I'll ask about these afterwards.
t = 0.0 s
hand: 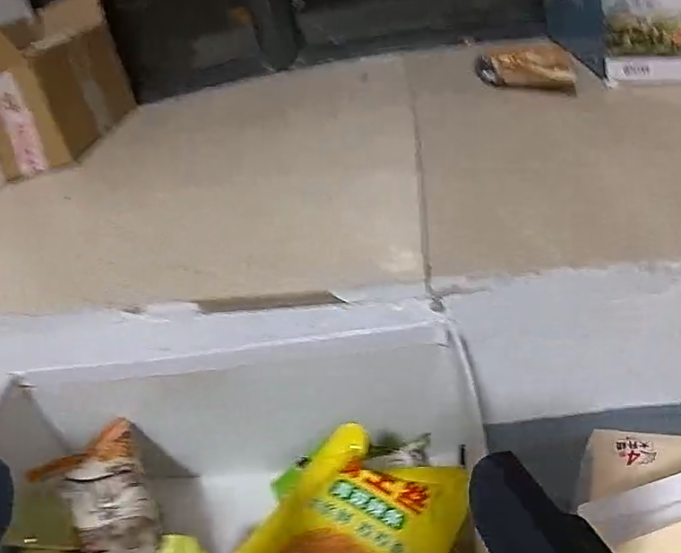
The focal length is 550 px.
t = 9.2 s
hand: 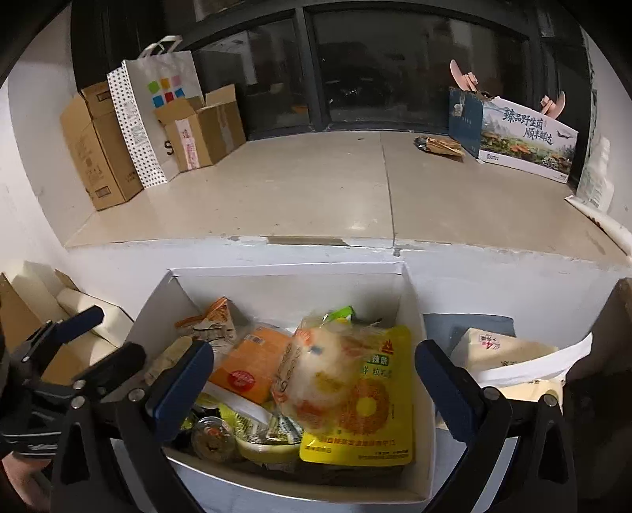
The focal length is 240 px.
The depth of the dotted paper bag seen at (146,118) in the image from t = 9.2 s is 42.4 cm.
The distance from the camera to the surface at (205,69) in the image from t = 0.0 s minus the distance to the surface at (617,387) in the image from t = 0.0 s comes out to 47.4 cm.
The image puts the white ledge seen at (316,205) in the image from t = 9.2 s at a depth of 31.0 cm.
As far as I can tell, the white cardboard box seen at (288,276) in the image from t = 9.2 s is 25.6 cm from the camera.
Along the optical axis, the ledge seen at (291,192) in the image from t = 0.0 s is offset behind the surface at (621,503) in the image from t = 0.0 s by 24.6 cm.
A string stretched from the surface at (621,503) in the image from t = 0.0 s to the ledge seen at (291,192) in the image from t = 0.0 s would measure 32.7 cm.
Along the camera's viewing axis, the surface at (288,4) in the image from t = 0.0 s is 73.9 cm out.
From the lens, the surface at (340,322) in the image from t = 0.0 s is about 31.6 cm away.
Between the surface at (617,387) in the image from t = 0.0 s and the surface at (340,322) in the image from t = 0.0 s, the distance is 19.5 cm.
